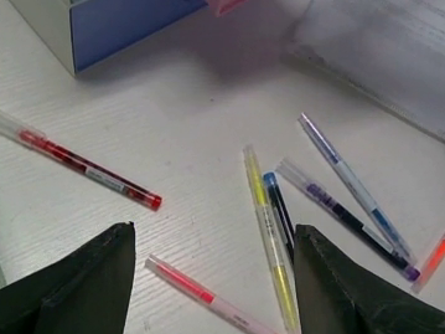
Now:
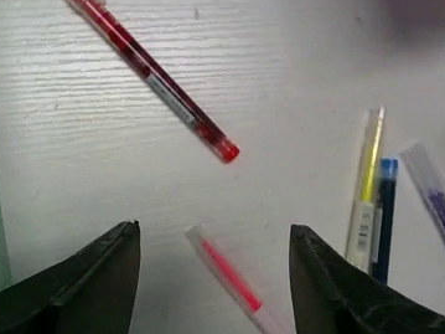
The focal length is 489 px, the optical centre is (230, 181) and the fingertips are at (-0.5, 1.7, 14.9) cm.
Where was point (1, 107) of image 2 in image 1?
out of view
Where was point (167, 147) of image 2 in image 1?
[112, 212]
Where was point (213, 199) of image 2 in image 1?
[155, 235]
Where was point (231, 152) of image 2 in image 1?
[156, 200]
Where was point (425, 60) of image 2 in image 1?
[266, 110]
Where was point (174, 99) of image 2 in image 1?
[107, 178]
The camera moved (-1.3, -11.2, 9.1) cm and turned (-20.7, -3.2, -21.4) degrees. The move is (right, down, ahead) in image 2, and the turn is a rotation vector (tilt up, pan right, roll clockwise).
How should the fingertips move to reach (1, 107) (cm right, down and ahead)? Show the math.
Match in image 1: out of view, so can't triangulate
Estimated depth ≈ 22.5 cm
Right of the camera = (x − centre x) × depth ÷ focal length = (1 − 230) × 22.5 ÷ 489 = -10.5 cm
Down from the camera = (y − centre y) × depth ÷ focal length = (107 − 181) × 22.5 ÷ 489 = -3.4 cm
Offset = (right, down, depth) − fingertips = (-10.5, -3.4, 22.5) − (-0.5, 1.7, 14.9) = (-10.0, -5.1, 7.6) cm
Is that point where the fingertips would close? no
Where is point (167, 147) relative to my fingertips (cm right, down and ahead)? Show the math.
Match in image 1: (112, 212)
Lens distortion: small
Without the rotation = (112, 212) rotated by (20.7, 3.2, 21.4) degrees = (165, -8)
Shift in y = -8 − 147 = -155 px
Pixels from centre = -8 − 181 = -189 px
Depth = (focal length × move down − pixels from centre × move ahead) ÷ shift = (489 × (-11.2) − (-189) × 9.1) ÷ (-155) = (-5476.8 − (-1719.9)) ÷ (-155) = -3756.9 ÷ (-155) = 24.2 cm
Right of the camera = (x − centre x) × depth ÷ focal length = (167 − 230) × 24.2 ÷ 489 = -3.1 cm
Down from the camera = (y − centre y) × depth ÷ focal length = (147 − 181) × 24.2 ÷ 489 = -1.7 cm
Offset = (right, down, depth) − fingertips = (-3.1, -1.7, 24.2) − (-0.5, 1.7, 14.9) = (-2.6, -3.4, 9.3) cm
Is that point where the fingertips would close? no
